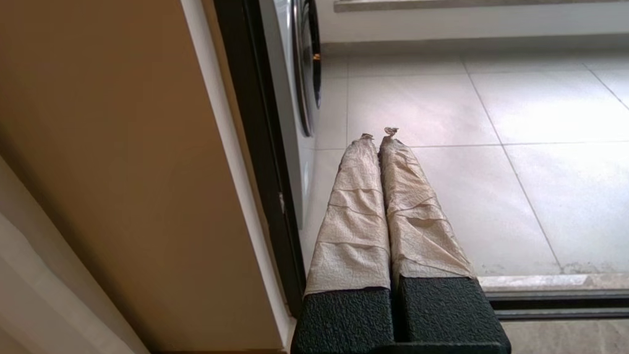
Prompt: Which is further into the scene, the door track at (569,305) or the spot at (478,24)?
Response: the spot at (478,24)

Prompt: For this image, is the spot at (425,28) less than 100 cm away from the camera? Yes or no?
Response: no

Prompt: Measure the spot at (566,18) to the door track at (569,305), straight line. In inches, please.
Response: 65.6 in

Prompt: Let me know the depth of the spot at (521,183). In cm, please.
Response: 135.7 cm

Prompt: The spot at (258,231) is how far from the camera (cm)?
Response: 70.4 cm

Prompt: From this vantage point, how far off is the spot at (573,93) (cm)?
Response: 174.0 cm

